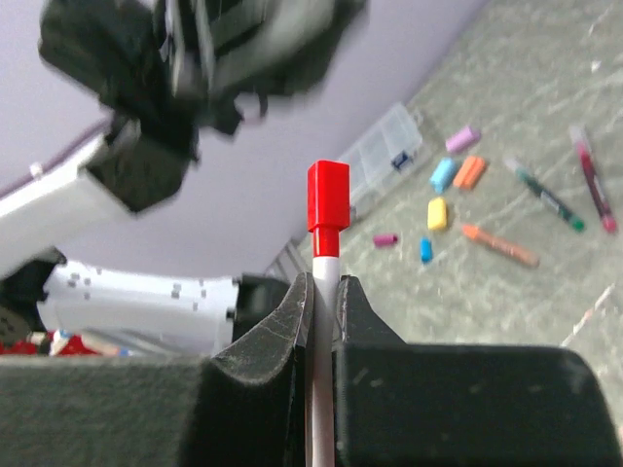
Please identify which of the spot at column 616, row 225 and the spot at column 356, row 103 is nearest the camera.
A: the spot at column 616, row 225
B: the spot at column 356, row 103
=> A
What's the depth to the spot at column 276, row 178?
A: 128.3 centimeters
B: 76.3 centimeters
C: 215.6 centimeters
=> B
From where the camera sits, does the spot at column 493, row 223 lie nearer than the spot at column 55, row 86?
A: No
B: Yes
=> B
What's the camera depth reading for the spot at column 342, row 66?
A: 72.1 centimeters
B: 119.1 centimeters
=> A
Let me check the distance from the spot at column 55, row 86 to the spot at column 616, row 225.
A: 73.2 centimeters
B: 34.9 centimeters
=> A
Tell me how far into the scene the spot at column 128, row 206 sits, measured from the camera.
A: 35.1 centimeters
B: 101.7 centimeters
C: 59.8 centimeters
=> A
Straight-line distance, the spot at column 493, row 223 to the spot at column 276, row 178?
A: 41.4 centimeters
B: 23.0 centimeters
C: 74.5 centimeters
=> A
